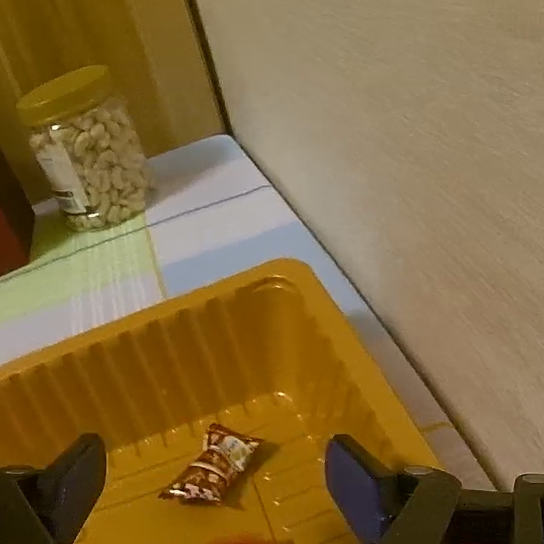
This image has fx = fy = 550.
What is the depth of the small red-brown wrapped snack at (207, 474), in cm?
27.2
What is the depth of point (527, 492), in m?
0.079
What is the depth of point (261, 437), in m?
0.278
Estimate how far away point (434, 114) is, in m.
0.176
